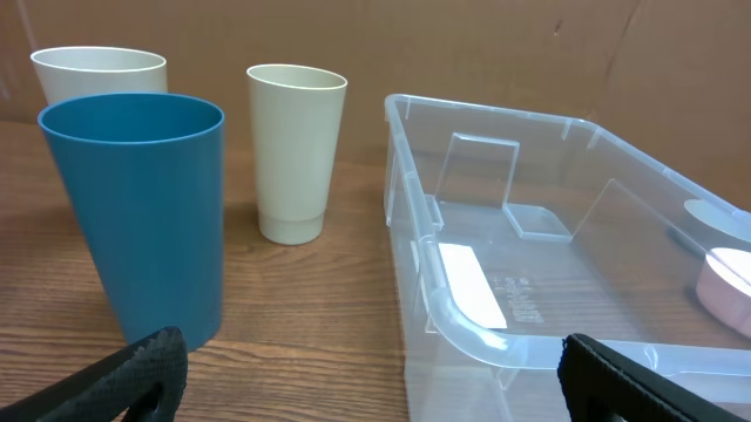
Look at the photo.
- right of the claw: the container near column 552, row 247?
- Yes.
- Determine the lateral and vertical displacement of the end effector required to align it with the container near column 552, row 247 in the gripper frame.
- Right: 21.2cm, then down: 17.0cm.
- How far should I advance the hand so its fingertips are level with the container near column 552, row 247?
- 32.5cm.
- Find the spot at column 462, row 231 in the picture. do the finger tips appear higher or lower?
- Lower.
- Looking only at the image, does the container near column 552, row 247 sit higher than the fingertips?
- Yes.
